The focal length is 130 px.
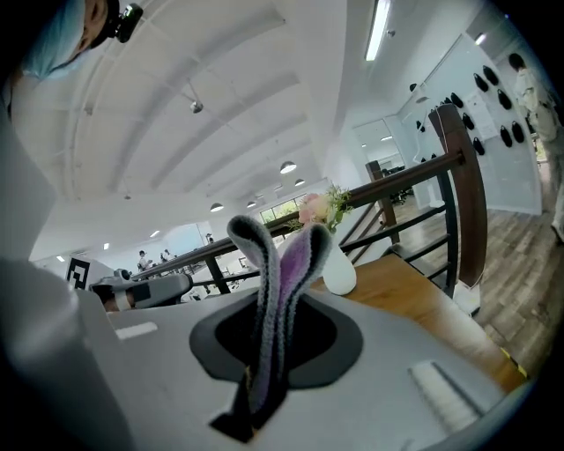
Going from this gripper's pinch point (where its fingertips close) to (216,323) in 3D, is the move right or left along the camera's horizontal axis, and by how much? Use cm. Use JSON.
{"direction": "left", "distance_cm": 2.6}

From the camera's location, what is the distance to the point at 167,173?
3.62 metres

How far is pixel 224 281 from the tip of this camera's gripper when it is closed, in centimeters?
87.5

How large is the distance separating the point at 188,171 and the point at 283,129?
3.54 metres

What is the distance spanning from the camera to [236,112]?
2667 millimetres

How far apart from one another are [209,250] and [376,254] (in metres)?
2.14

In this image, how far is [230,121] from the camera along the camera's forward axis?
2864 millimetres

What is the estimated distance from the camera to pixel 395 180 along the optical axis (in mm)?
469

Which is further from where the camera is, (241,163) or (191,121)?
(241,163)

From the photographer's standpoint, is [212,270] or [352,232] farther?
[352,232]

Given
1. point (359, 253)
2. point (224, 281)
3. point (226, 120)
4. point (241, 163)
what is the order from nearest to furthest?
point (224, 281) → point (359, 253) → point (226, 120) → point (241, 163)

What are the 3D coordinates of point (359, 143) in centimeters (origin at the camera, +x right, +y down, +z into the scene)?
(178.9, -180.7, 254.5)

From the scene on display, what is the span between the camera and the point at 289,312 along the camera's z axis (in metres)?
0.08

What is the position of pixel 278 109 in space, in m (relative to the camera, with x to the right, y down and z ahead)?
(-0.071, -3.018, 2.970)

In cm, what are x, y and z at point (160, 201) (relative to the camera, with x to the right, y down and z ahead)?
(-487.7, -85.2, 435.3)

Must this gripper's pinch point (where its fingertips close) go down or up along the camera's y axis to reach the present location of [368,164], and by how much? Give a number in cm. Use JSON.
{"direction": "up", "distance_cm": 88.2}

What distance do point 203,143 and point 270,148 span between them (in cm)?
229.9

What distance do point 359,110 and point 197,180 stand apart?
5749 millimetres

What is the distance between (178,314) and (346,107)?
2567mm

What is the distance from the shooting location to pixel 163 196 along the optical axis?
14.320 feet

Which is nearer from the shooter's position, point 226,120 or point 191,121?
point 191,121

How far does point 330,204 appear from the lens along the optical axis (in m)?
0.30

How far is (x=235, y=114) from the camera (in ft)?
8.89

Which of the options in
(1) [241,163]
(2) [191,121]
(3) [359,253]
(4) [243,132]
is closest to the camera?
(3) [359,253]

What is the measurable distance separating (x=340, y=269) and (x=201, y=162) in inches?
197.42

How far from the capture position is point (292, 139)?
441.1 centimetres

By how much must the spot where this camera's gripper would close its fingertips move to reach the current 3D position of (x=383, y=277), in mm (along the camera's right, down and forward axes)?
(343, 129, 249)
